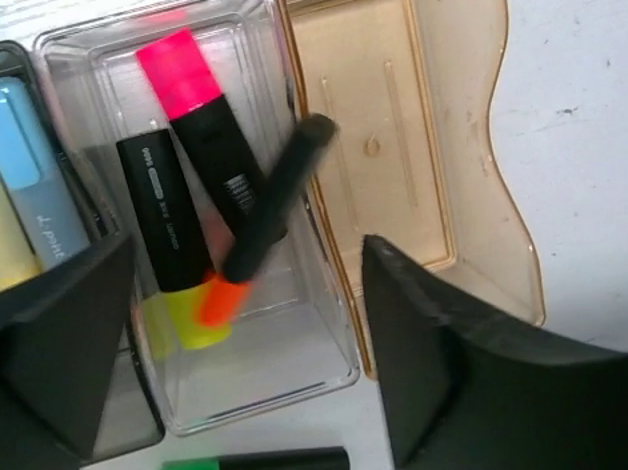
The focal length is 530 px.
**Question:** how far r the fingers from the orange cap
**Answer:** The gap is 0.097 m.

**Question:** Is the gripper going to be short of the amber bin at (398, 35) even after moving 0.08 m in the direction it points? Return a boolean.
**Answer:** true

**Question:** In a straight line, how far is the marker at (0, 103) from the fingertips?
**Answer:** Distance is 0.129 m.

